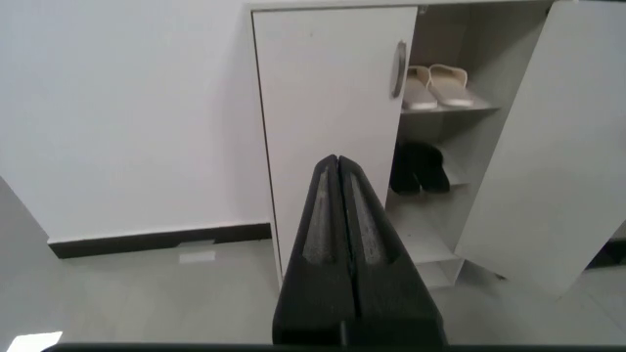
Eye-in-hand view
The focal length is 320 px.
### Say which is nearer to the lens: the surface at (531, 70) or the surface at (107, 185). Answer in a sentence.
Between the surface at (531, 70) and the surface at (107, 185), the one more in the foreground is the surface at (531, 70).

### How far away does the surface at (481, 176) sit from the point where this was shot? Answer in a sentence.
The camera is separated from the surface at (481, 176) by 77.5 cm.

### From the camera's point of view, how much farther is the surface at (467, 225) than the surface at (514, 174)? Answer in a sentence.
The surface at (467, 225) is more remote from the camera than the surface at (514, 174) by 12.9 cm.

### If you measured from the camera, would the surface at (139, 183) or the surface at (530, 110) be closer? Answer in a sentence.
Between the surface at (530, 110) and the surface at (139, 183), the nearer to the camera turns out to be the surface at (530, 110).

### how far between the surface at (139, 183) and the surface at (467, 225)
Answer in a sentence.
Measured in 3D, the distance from the surface at (139, 183) to the surface at (467, 225) is 91.6 cm.

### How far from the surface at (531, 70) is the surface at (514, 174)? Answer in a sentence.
distance from the surface at (514, 174) to the surface at (531, 70) is roughly 23.0 cm

